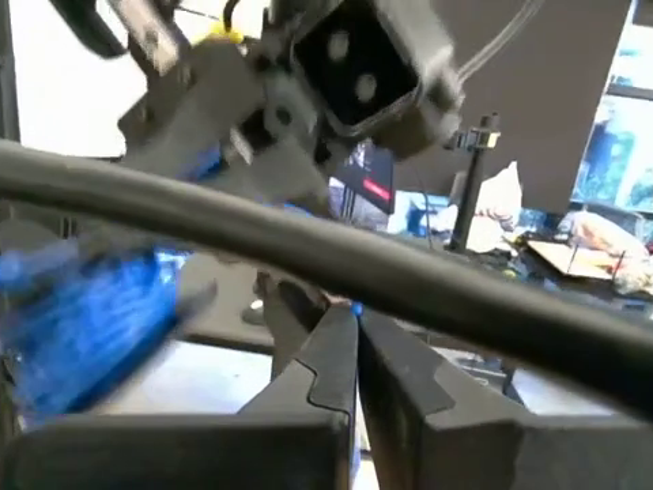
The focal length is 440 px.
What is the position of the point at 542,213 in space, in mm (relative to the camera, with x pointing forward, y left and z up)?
(3262, -1578, 235)

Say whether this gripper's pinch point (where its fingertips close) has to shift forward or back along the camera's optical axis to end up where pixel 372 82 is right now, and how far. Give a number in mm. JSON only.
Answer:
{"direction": "forward", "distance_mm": 52}

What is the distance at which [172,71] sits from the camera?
14.6cm

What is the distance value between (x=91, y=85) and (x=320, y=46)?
8.980 feet

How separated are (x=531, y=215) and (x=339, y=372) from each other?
3.524m

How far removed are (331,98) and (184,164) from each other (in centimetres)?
6.3

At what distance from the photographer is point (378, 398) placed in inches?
3.19

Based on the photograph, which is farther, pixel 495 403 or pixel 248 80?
pixel 248 80

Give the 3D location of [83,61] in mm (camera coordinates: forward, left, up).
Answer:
(2350, 1329, 1001)

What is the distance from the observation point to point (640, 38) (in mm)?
3046

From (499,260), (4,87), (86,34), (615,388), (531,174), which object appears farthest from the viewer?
(531,174)

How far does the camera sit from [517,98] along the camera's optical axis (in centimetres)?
301.1

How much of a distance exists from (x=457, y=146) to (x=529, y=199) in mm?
2417

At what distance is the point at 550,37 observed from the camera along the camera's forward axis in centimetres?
291.0

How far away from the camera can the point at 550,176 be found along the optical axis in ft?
10.434

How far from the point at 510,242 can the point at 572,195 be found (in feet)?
3.632

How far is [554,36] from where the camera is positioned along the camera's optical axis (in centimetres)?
290.8

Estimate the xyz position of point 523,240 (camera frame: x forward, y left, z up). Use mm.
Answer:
(2342, -1033, 25)

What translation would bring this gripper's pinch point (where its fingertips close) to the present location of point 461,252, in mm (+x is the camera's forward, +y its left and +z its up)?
(1224, -398, -4)

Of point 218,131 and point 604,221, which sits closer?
point 218,131

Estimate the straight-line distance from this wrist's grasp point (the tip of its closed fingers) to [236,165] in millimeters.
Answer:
76

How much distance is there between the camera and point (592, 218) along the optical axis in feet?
7.185

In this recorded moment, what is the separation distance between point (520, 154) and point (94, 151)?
2.779 m

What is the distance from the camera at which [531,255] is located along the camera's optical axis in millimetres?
2209

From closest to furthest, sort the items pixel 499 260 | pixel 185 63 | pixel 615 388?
pixel 615 388
pixel 185 63
pixel 499 260

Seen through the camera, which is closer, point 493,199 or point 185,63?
point 185,63

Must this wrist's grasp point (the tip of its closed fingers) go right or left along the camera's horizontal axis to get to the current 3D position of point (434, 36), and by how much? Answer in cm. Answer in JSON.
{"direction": "right", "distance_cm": 3.2}
